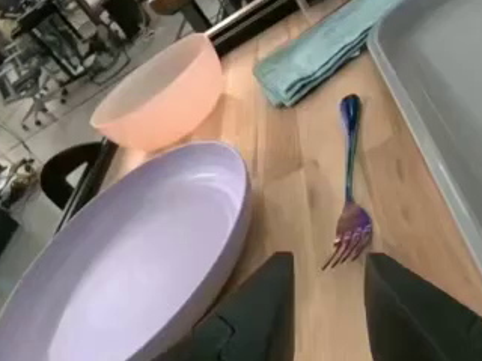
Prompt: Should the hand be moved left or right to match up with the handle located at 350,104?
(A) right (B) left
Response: (A) right

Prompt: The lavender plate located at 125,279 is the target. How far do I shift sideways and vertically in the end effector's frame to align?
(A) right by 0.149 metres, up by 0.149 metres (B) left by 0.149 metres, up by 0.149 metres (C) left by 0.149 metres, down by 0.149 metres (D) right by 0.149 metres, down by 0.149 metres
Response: (C) left by 0.149 metres, down by 0.149 metres

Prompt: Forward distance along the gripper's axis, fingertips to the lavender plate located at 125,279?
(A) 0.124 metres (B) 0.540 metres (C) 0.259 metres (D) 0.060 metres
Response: (C) 0.259 metres

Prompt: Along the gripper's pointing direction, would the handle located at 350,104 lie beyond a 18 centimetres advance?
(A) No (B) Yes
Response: (B) Yes

